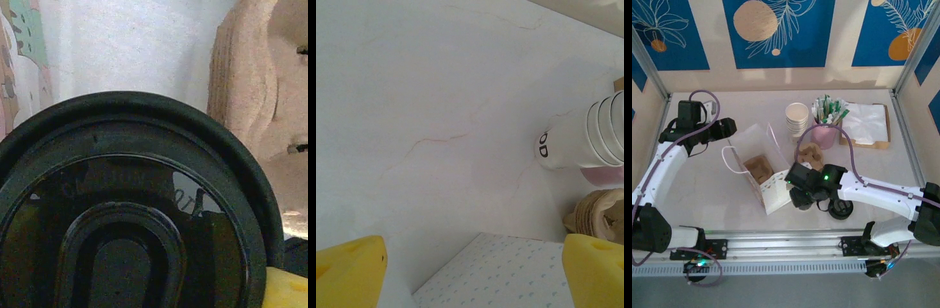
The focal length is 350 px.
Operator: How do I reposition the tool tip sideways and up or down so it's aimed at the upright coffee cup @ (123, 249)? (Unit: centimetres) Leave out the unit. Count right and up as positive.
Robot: (0.0, 1.8)
